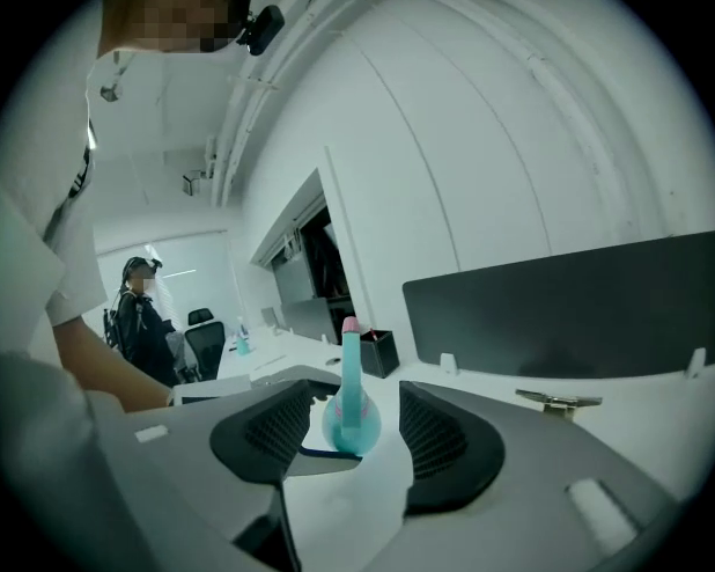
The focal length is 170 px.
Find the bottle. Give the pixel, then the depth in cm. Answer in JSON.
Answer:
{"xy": [351, 416], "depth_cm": 8.4}

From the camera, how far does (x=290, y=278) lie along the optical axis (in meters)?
2.12

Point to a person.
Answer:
[139,312]

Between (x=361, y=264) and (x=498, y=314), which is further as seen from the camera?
(x=361, y=264)

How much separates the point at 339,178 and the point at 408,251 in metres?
0.54

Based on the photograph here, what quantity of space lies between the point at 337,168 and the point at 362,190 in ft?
0.76

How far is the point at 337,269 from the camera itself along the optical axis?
5.472 ft

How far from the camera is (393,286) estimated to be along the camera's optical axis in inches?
29.77

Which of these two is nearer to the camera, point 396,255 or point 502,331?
point 502,331

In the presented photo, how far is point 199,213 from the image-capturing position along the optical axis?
1914 mm

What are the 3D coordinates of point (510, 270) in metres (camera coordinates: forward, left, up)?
(0.251, -0.271, 0.029)

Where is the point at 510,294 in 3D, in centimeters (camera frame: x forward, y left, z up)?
(25.8, -27.9, -1.4)

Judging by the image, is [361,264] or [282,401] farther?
[361,264]

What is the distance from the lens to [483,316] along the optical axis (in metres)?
0.31

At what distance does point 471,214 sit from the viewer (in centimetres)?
48.4

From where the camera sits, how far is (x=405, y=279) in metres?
0.71

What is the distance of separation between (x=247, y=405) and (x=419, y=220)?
2.253ft

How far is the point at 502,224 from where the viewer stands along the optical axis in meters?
0.42

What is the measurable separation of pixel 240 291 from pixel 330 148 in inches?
87.17
